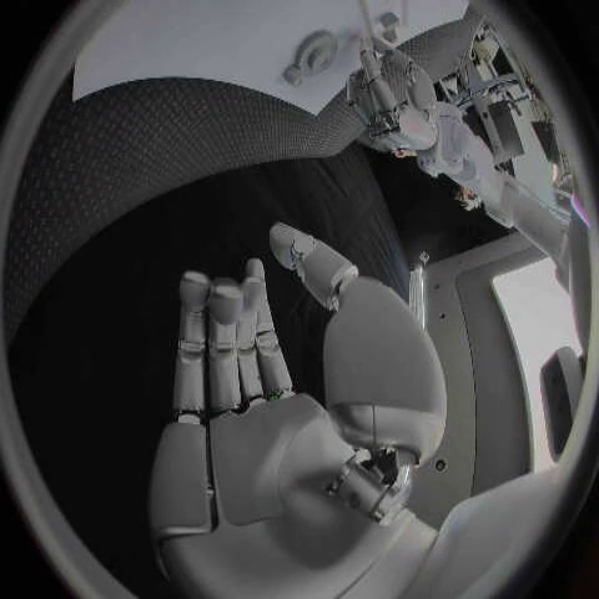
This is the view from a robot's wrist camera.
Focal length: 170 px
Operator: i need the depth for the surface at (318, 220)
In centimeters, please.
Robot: 105.2 centimeters.
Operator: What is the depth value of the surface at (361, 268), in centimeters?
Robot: 134.2 centimeters.
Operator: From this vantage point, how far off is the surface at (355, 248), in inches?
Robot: 51.9 inches.
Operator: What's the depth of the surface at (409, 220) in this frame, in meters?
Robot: 2.069 meters.
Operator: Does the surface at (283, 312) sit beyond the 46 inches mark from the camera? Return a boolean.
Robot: False
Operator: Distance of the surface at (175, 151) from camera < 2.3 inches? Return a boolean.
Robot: False
